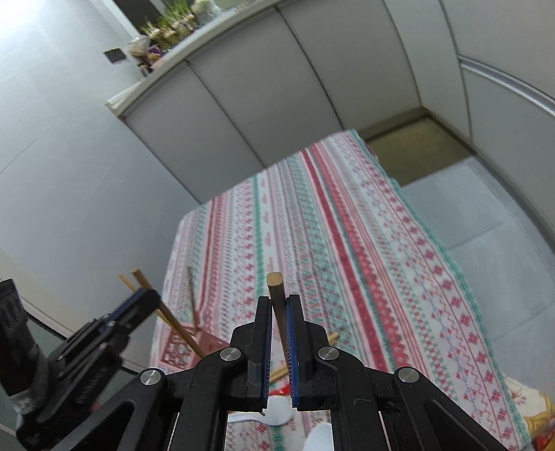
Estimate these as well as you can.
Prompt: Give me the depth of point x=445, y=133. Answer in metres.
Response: 0.652m.

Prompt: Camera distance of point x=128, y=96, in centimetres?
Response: 72.9cm.

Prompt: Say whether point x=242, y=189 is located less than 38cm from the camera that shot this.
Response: No.

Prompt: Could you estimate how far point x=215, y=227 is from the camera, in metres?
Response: 0.610m.

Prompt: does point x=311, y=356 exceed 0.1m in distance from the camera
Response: No.

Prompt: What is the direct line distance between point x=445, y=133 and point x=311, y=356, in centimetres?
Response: 95.0cm.

